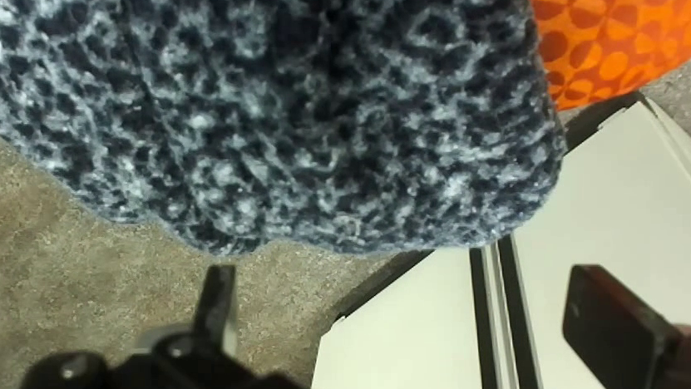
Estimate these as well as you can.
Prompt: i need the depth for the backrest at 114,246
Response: not in this picture

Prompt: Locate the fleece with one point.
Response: 244,74

